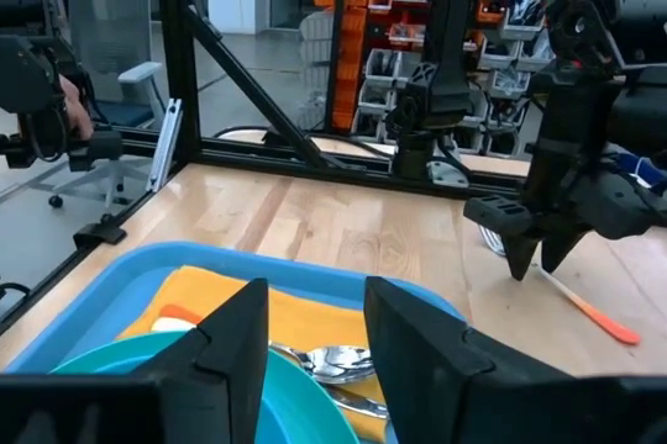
From the tips of the fingers, how far is it to the yellow napkin seen at 311,324? (Unit: cm)
=> Measured from the fingertips, the yellow napkin seen at 311,324 is 26.7 centimetres away.
